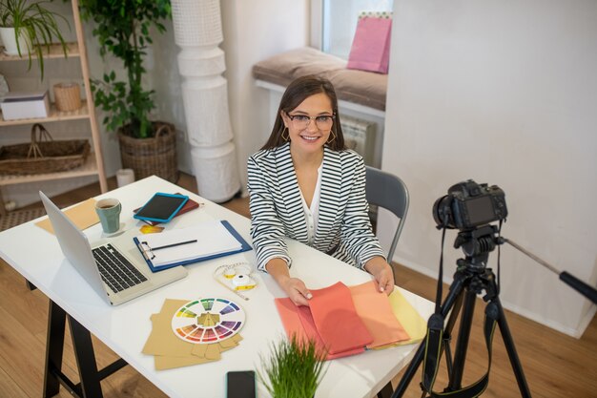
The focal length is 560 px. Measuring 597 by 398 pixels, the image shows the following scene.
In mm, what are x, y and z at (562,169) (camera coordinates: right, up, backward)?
(1027, 115, -2199)

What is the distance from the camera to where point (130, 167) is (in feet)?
11.5

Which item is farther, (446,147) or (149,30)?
(149,30)

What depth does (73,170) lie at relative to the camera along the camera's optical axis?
317 centimetres

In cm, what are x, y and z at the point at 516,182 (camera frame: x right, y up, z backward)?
(91, 7, -235)

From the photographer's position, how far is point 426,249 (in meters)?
2.79

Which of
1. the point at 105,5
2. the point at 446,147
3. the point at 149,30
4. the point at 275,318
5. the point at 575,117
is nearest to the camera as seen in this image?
the point at 275,318

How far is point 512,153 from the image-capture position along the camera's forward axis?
7.59 feet

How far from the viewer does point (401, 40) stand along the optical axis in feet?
8.04

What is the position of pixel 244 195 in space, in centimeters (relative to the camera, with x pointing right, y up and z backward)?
(-35, 2, -362)

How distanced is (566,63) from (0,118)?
8.79ft

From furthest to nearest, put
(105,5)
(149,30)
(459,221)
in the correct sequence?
(149,30) → (105,5) → (459,221)

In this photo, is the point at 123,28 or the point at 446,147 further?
the point at 123,28

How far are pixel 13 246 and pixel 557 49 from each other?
1978 millimetres

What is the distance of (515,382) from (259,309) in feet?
4.10

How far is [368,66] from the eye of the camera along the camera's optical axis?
317 centimetres

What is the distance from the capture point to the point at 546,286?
2.46m

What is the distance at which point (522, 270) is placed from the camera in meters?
2.50

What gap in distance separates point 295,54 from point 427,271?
152 cm

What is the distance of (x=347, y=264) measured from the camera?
1.68 meters

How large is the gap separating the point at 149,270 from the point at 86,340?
1.08 feet

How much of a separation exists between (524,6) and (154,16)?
6.53 ft

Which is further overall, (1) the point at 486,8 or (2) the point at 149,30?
(2) the point at 149,30
